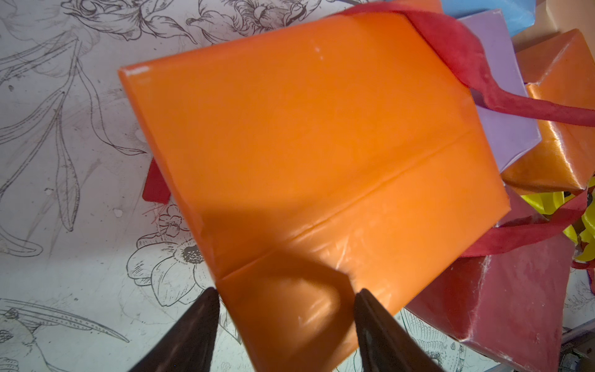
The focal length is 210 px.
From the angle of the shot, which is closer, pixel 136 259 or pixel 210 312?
pixel 210 312

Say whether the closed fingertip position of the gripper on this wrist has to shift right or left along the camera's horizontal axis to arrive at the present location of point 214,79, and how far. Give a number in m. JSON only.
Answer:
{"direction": "left", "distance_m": 0.029}

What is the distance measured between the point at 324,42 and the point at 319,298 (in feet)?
0.361

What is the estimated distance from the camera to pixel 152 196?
0.549 feet

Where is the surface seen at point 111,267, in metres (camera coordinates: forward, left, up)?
(0.157, 0.132, -0.060)

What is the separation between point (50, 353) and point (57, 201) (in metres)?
0.099

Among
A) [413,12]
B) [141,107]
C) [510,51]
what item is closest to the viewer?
[141,107]

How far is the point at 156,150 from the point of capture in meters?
0.076

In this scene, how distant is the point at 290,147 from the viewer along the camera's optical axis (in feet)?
0.291

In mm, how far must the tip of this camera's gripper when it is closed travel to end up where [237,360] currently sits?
133

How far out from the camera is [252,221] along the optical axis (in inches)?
3.20

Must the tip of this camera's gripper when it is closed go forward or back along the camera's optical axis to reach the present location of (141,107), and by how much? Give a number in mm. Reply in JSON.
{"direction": "back", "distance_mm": 20}

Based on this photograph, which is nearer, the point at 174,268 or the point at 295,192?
the point at 295,192

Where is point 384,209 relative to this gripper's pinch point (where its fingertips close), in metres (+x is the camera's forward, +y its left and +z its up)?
(0.006, -0.047, 0.038)

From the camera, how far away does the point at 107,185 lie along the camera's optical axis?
0.159m

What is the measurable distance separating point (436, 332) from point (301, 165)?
29.4cm

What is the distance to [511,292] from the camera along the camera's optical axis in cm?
17.8

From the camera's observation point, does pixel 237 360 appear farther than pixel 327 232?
Yes

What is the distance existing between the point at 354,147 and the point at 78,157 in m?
0.195

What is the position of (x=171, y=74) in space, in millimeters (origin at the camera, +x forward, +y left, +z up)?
(78, 43, 38)

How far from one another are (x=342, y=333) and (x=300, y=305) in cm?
2.3

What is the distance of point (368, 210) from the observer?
0.098 meters

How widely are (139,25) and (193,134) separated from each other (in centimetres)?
16.6

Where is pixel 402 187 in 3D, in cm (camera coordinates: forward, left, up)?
(10.6, -5.9, -0.2)

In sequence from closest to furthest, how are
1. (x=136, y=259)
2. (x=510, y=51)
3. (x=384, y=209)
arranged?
1. (x=384, y=209)
2. (x=136, y=259)
3. (x=510, y=51)

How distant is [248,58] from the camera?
87mm

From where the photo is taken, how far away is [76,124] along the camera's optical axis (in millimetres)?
156
